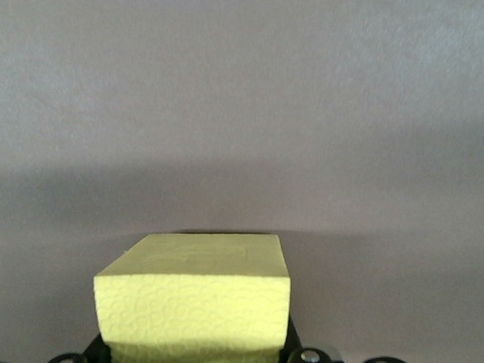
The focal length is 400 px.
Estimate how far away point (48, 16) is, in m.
0.19
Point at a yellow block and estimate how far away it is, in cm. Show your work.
Pixel: (193, 306)
Opposite edges: (100, 326), (286, 326)
Apparent size = 286 - 100 = 186 px
True size ≈ 5.7 cm
Depth = focal length · true size / apparent size = 400 · 5.7 / 186 = 12.3 cm
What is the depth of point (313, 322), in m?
0.19
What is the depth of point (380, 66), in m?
0.17
